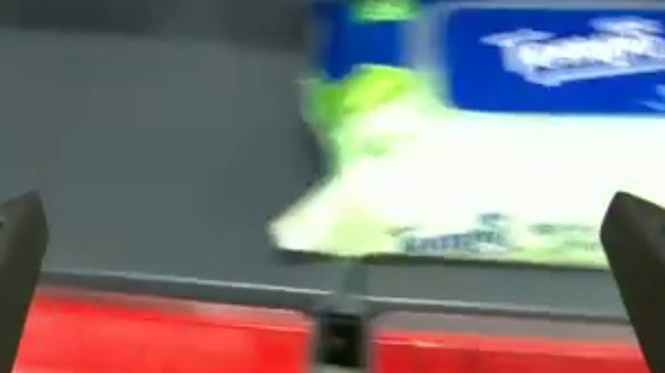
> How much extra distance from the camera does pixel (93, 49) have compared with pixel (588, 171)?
9.4 centimeters
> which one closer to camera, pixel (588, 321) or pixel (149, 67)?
pixel (588, 321)
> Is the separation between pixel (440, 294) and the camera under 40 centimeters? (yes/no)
yes
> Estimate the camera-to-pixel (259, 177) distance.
28.6 centimeters
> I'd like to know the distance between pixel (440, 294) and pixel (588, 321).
5.1 centimeters
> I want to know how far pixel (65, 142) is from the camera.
29.3 centimeters
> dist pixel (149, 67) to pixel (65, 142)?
5.5 centimeters
